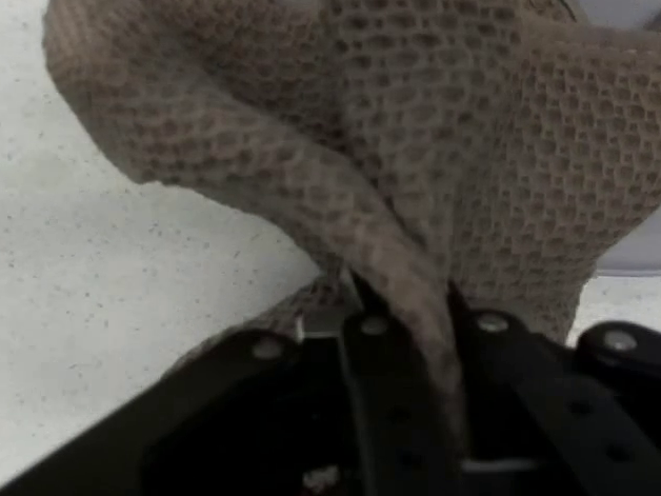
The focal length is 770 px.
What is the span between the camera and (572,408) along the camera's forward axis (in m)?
0.102

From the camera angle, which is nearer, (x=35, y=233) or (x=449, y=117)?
(x=449, y=117)

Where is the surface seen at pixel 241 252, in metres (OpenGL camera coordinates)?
(-0.041, -0.002, -0.352)

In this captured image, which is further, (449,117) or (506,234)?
(506,234)

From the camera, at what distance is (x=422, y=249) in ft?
0.471

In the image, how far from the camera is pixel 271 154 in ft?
0.443

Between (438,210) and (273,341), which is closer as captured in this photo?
(273,341)

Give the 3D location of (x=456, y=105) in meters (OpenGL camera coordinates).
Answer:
(0.024, 0.027, -0.150)

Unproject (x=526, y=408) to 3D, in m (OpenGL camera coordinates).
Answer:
(0.025, -0.020, -0.102)

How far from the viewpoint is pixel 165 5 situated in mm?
161

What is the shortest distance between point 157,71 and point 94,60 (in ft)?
0.038

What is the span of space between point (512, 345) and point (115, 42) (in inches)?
3.45

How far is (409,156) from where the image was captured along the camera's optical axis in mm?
146

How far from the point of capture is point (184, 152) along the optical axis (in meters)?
0.137

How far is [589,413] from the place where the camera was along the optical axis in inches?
3.99

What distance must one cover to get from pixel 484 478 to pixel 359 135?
0.073m

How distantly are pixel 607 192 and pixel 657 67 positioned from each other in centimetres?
3.2

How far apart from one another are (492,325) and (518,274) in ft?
0.187

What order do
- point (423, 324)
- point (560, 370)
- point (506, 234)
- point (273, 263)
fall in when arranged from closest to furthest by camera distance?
point (560, 370) → point (423, 324) → point (506, 234) → point (273, 263)

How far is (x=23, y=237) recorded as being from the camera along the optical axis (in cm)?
36.3

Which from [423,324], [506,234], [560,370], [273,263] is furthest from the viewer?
[273,263]

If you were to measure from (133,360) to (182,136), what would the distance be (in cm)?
27.7

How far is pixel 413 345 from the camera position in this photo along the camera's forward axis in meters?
0.128
